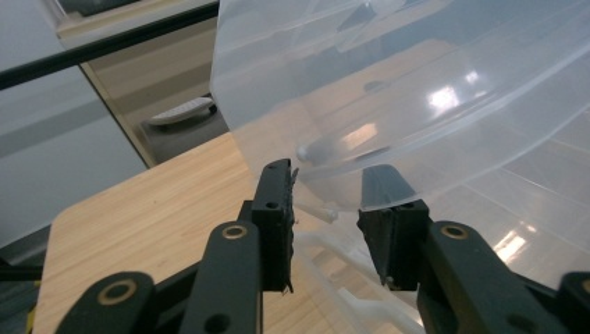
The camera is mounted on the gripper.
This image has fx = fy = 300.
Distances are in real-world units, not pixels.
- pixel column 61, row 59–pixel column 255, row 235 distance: 57.0 centimetres
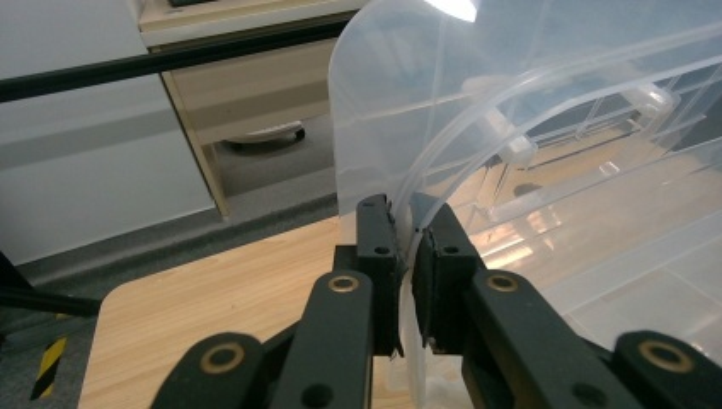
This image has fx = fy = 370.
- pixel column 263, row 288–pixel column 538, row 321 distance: 29.6 centimetres
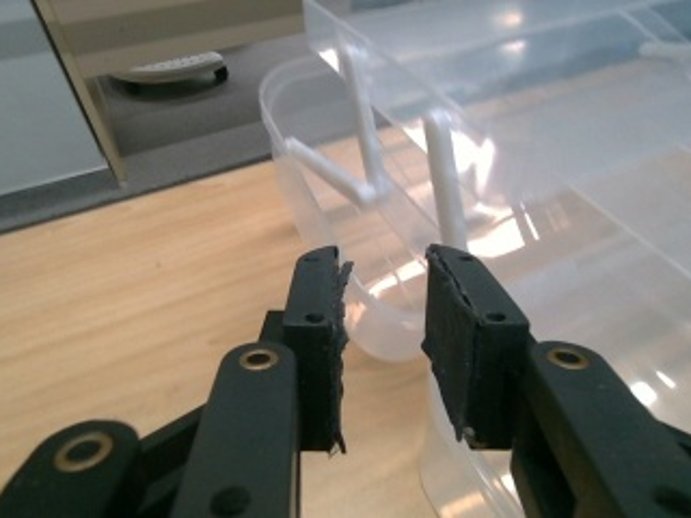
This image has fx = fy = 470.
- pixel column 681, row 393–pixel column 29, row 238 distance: 40.0 centimetres
